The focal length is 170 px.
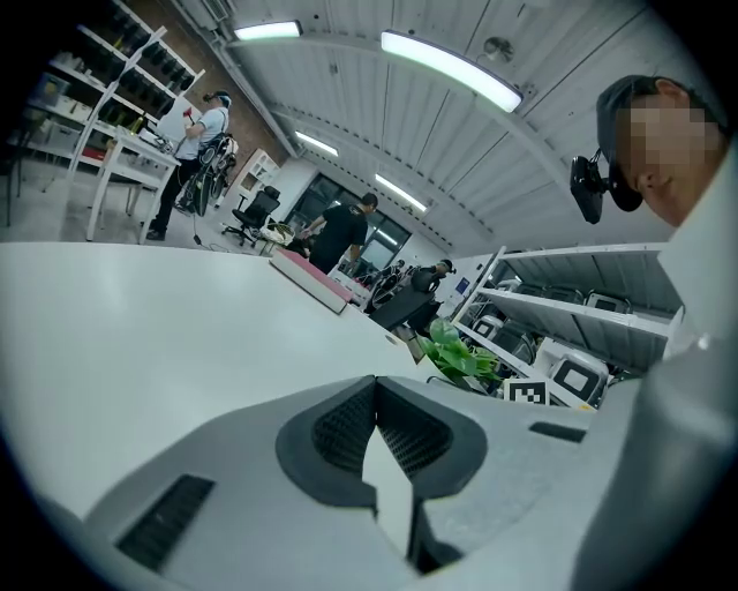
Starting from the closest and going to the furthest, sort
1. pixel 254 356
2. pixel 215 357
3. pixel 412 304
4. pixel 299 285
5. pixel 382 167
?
pixel 215 357, pixel 254 356, pixel 299 285, pixel 412 304, pixel 382 167

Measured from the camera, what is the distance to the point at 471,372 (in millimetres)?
246

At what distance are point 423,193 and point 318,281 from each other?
353.4cm

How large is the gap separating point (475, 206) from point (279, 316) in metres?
3.284

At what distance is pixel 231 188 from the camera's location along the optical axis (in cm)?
329.5

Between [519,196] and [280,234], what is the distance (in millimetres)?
3657

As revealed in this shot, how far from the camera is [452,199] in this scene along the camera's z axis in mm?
2761

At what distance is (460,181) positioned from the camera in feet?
7.331

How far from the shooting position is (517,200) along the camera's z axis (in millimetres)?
1747

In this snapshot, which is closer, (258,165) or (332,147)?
(332,147)

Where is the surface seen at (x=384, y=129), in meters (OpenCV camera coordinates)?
(0.211, -2.525, 2.126)

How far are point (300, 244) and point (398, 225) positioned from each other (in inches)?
100.49

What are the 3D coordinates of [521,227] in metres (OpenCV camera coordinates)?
(2.324, -0.983, 2.097)

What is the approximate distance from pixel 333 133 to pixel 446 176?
229.8 cm

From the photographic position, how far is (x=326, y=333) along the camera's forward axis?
35.4 centimetres

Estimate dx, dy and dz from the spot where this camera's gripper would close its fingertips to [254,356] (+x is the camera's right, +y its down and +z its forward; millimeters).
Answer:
(-145, 23, 66)

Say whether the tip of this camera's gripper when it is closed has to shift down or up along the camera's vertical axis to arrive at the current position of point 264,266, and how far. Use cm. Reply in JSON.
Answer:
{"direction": "up", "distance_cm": 12.4}

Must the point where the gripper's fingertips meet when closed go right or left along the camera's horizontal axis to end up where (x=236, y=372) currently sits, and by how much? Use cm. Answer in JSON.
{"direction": "left", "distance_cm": 14.3}

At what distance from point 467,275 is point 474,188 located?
2.988 meters

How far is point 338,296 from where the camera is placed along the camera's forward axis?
0.488m

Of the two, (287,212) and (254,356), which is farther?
(287,212)

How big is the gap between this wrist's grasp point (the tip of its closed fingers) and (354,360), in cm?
23.2

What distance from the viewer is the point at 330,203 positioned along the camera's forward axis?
4405 millimetres

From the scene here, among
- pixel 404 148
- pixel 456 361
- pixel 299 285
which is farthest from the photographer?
pixel 404 148

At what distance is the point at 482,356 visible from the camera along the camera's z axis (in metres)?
0.274

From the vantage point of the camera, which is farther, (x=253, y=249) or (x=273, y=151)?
(x=273, y=151)

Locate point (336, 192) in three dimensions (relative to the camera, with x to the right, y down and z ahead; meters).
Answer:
(-0.958, -2.740, 4.359)
